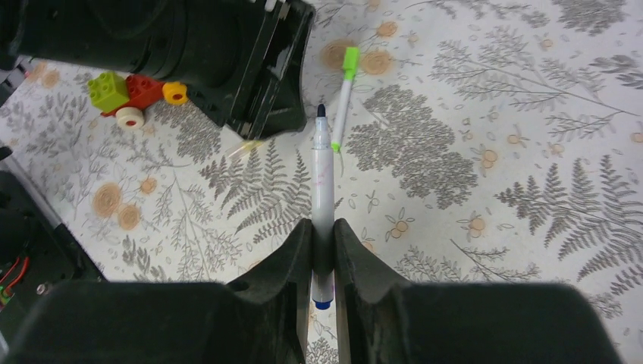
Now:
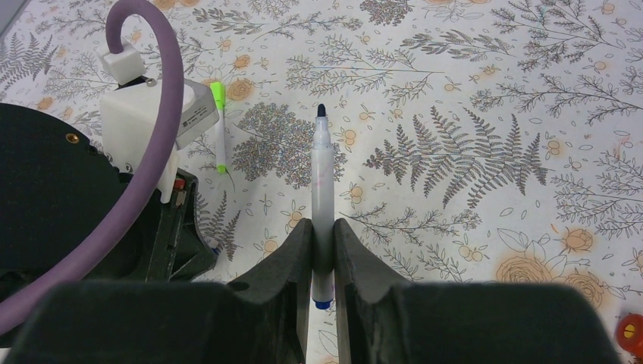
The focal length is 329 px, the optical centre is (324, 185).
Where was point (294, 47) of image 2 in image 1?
[453, 29]
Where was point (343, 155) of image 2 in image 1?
[474, 177]
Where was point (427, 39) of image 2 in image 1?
[630, 66]
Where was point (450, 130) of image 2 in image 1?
[620, 192]
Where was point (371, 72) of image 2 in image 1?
[540, 88]
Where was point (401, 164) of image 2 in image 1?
[541, 212]
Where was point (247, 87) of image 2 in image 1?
[385, 62]
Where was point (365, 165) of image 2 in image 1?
[497, 198]
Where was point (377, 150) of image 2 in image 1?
[516, 185]
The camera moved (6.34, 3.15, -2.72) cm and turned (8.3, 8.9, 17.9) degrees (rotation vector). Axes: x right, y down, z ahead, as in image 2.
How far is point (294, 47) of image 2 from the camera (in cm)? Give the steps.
Match in image 1: (453, 29)
Lens distortion: small
Corrected for the turn = (453, 29) rotated by (-8.3, -8.9, -17.9) degrees = (351, 67)
Disparity in x = 351 - 294 = 57 px
Pixels from centre = 351 - 324 = 27 px
Depth = (focal length × move right - pixels from centre × move ahead) / disparity = (329 × 6.34 - 27 × (-2.72)) / 57 = (2085.86 - (-73.44)) / 57 = 2159.3 / 57 = 37.9 cm
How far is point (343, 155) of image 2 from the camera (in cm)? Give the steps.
Match in image 1: (474, 177)
Lens distortion: small
Corrected for the turn = (474, 177) rotated by (-8.3, -8.9, -17.9) degrees = (414, 188)
Disparity in x = 414 - 343 = 71 px
Pixels from centre = 414 - 324 = 90 px
Depth = (focal length × move right - pixels from centre × move ahead) / disparity = (329 × 6.34 - 90 × (-2.72)) / 71 = (2085.86 - (-244.8)) / 71 = 2330.66 / 71 = 32.8 cm
